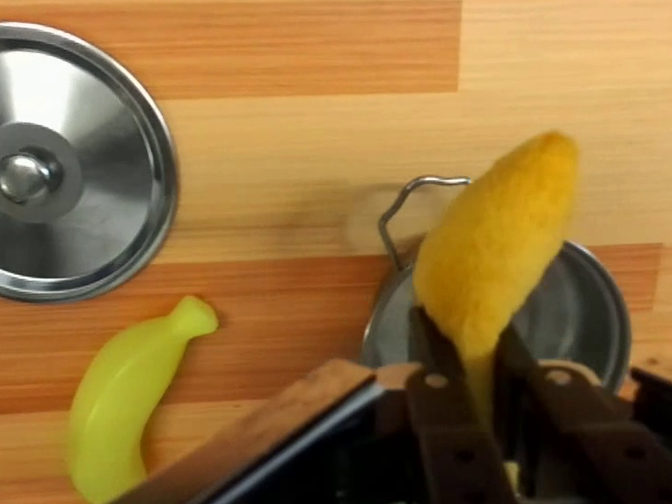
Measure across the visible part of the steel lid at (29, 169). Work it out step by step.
Physical size ≈ 10.0 cm
Edges: (29, 24), (29, 301)
Size in pixels = 301 - 24 = 277 px
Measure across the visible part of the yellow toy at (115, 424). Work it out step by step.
Physical size ≈ 7.6 cm
Edges: (82, 495), (167, 315)
Size in pixels = sqrt((167 - 82)^2 + (495 - 315)^2) = 199 px
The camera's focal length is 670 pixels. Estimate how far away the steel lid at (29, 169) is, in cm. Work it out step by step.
Distance from the camera = focal length * physical size / size in pixels = 670 * 10.0 / 277 = 24.2 cm
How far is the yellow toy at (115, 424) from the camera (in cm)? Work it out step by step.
Distance from the camera = focal length * physical size / size in pixels = 670 * 7.6 / 199 = 25.6 cm
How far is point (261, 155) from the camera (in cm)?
24.9
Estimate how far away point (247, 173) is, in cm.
25.1
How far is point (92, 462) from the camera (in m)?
0.252
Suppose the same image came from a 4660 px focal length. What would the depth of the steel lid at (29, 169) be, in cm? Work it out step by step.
Distance from the camera = focal length * physical size / size in pixels = 4660 * 10.0 / 277 = 168.2 cm
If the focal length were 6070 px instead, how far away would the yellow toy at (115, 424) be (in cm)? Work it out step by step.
Distance from the camera = focal length * physical size / size in pixels = 6070 * 7.6 / 199 = 231.8 cm
